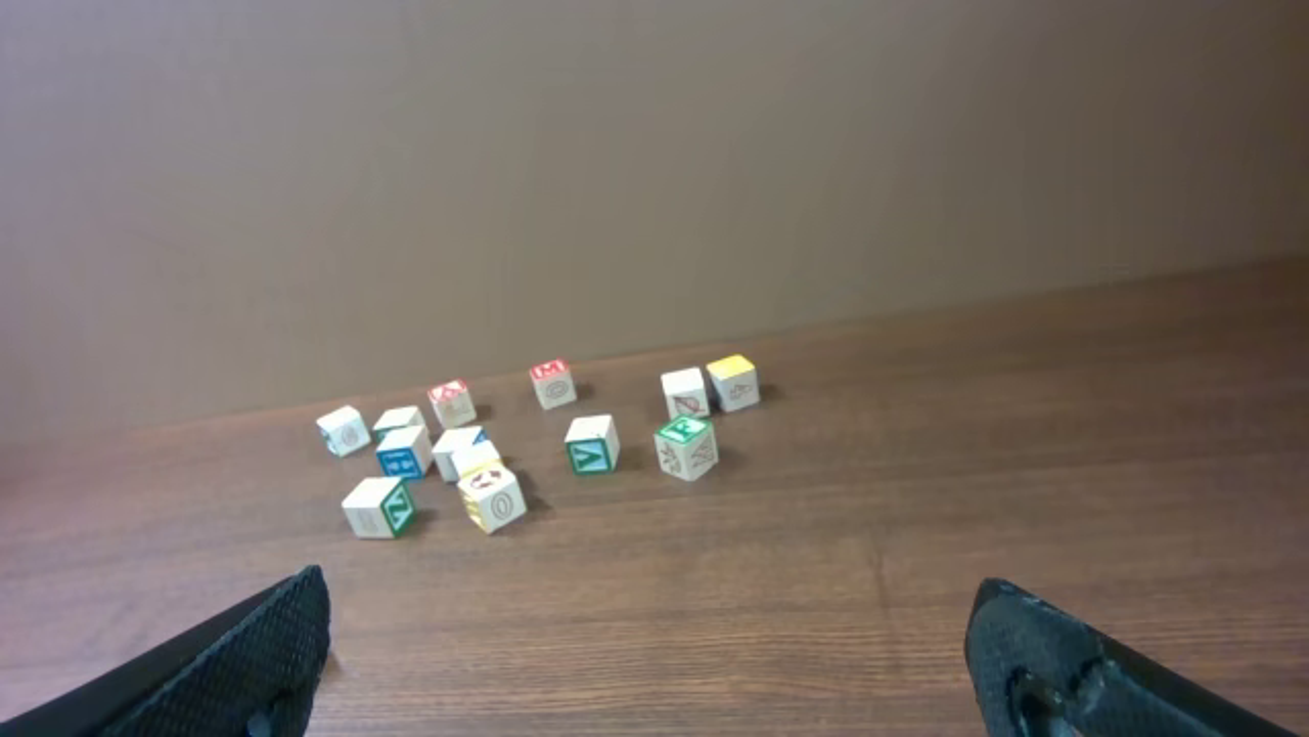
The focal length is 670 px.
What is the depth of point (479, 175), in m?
0.58
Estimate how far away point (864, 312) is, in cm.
60.8
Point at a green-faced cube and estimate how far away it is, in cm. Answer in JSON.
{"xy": [686, 445], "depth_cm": 42.9}
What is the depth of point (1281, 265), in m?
0.54
